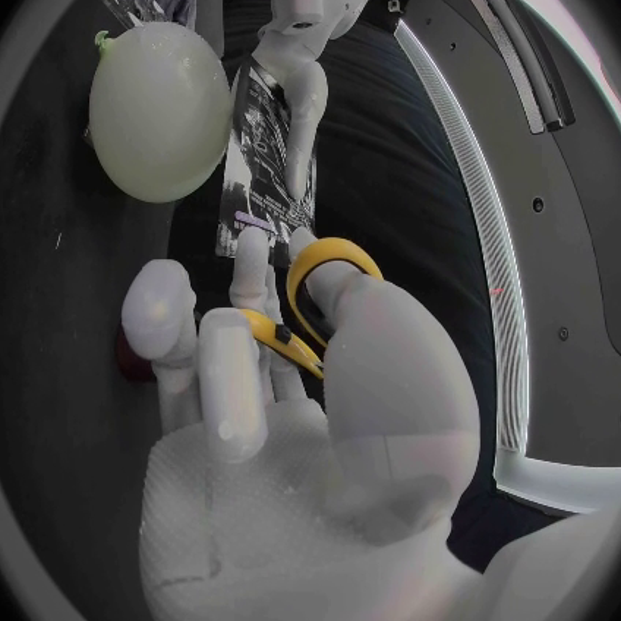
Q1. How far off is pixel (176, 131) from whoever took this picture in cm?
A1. It's 12.3 cm away.

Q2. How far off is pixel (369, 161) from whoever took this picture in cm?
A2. It's 89.4 cm away.

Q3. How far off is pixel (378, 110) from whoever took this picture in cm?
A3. It's 98.6 cm away.

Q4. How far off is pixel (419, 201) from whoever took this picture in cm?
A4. It's 96.8 cm away.

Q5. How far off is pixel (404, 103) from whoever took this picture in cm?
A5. It's 109.5 cm away.

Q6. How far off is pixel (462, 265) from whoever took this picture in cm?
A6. It's 101.0 cm away.

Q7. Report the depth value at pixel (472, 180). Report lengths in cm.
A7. Estimated at 106.7 cm.

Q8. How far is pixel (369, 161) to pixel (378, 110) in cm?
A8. That's roughly 44.6 cm.

